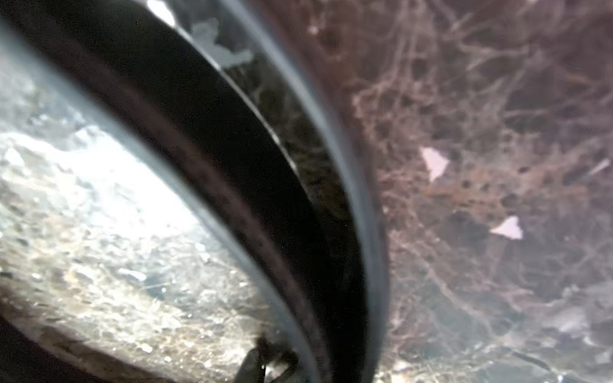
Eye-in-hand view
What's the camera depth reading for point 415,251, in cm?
Approximately 7.4 cm

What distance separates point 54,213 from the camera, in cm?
Approximately 7.1 cm

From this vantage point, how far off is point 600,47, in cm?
Approximately 5.5 cm

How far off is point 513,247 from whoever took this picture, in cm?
Approximately 7.3 cm

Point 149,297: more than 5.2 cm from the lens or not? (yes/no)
Yes

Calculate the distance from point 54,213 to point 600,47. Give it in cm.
Approximately 13.1 cm

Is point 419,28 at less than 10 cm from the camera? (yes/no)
Yes

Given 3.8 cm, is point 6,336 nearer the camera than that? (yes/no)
No

